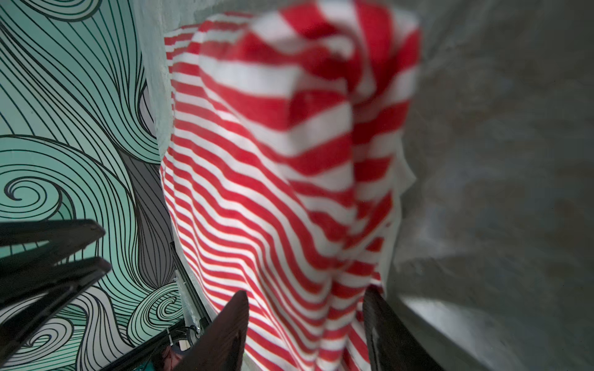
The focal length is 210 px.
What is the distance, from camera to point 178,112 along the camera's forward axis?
0.122m

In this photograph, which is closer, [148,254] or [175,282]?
[148,254]

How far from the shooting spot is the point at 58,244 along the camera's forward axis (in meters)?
0.114

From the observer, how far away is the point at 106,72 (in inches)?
13.44

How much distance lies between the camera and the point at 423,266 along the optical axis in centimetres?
7.4

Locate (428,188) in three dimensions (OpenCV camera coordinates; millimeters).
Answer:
(40, 2, 68)

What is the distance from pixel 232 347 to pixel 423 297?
0.073 metres

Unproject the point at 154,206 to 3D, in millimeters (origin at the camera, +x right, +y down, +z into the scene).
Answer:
(-335, 49, 462)

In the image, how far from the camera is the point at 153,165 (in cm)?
43.4

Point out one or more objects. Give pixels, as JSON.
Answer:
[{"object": "striped cloth", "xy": [257, 192]}]

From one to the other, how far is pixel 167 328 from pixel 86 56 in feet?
2.151

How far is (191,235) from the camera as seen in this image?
0.145 metres

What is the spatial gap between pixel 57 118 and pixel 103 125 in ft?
0.169

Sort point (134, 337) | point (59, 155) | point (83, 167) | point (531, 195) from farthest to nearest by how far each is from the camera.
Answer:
1. point (134, 337)
2. point (83, 167)
3. point (59, 155)
4. point (531, 195)

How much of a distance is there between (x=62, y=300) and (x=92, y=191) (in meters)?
0.386

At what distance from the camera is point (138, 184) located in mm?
428

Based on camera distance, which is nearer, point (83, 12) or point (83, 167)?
point (83, 12)

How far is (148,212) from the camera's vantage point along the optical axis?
46.1cm
